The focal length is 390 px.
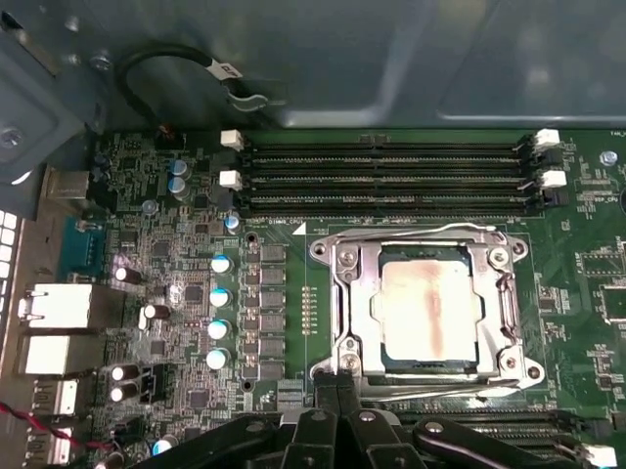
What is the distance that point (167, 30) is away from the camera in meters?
0.135

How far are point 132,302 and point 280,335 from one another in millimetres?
69

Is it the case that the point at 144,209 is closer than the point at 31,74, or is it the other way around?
the point at 31,74

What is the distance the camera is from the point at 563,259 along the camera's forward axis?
7.17 inches

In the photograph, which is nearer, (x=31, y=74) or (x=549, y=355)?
(x=31, y=74)

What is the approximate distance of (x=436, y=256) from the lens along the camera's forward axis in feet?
0.590

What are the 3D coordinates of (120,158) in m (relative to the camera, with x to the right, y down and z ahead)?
(-0.095, -0.040, 0.193)

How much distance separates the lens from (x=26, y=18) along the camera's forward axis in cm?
11.3

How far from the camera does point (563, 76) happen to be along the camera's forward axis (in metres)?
0.160

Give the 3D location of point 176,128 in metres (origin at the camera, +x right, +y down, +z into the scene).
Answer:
(-0.068, -0.056, 0.196)

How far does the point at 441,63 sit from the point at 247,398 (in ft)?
0.526

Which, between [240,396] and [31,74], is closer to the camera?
[31,74]

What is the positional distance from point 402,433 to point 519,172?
0.459 ft

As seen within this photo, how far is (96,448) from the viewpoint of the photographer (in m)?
0.158

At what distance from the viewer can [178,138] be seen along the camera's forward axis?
195 mm

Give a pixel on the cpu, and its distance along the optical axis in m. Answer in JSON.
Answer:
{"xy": [429, 311], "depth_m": 0.169}

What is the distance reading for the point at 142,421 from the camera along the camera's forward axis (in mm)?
165

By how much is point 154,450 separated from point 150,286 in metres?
0.069

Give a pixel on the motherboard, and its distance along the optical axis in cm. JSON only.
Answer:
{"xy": [148, 323], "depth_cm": 17.3}
